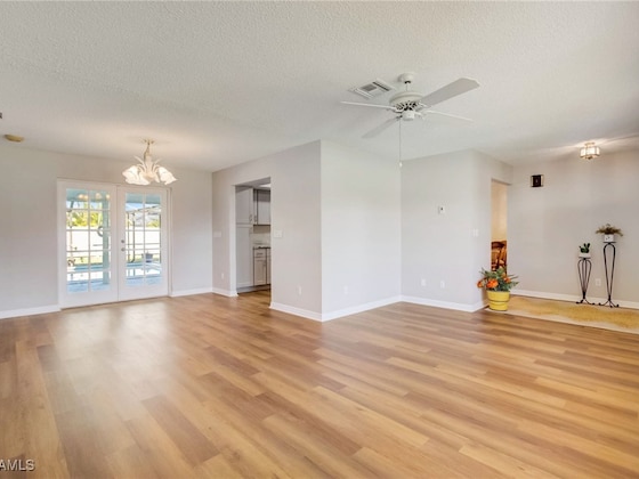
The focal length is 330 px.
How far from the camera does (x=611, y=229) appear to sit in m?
5.43

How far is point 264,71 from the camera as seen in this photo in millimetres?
2667

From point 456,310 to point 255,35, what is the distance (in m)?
4.66

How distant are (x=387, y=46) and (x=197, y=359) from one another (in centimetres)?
316

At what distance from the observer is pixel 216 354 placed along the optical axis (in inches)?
133

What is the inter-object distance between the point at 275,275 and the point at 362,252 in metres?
1.46

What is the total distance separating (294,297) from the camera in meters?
5.09

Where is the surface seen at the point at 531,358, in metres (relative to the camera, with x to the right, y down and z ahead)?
(2.07, 1.16, 3.20)

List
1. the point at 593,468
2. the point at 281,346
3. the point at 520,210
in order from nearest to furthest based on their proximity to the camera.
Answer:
the point at 593,468
the point at 281,346
the point at 520,210

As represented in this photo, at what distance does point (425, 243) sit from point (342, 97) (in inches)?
131

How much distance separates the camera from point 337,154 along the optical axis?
4.87 meters

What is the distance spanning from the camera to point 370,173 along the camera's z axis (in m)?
5.46

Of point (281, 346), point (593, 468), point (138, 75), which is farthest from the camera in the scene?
point (281, 346)

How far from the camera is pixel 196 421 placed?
2161 mm

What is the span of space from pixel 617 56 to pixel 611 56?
5 centimetres

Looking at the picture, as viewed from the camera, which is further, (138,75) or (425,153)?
(425,153)

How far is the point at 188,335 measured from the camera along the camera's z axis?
13.1 ft

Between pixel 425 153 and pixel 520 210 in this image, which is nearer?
pixel 425 153

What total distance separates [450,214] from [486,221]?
0.74 m

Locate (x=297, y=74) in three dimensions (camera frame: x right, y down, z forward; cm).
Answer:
(-18, -136, 273)

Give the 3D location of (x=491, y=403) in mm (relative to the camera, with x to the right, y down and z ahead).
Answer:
(1240, 1180, 2368)

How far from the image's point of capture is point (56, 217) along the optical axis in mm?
5372

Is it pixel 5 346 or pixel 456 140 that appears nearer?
pixel 5 346
